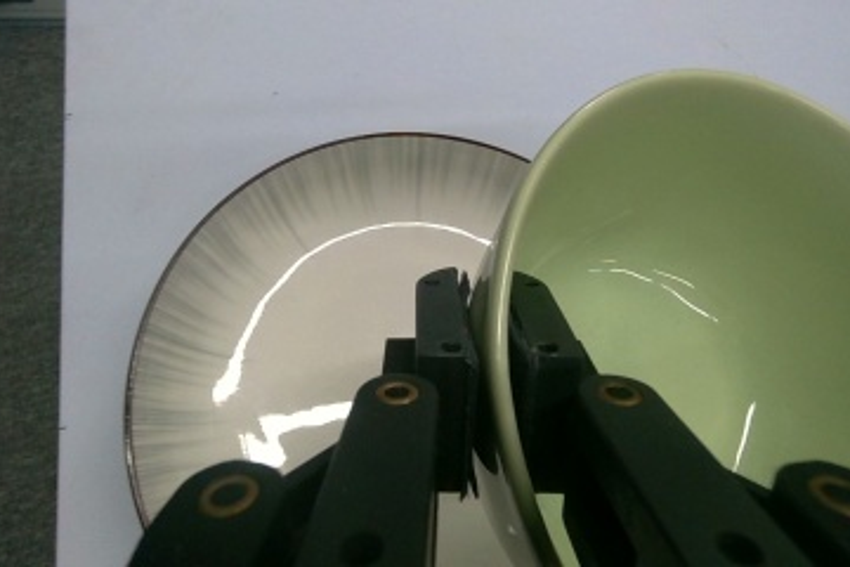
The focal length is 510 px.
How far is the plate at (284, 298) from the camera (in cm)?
16.2
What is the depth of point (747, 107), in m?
0.093
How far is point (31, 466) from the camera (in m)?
0.692
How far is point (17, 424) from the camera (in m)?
0.708
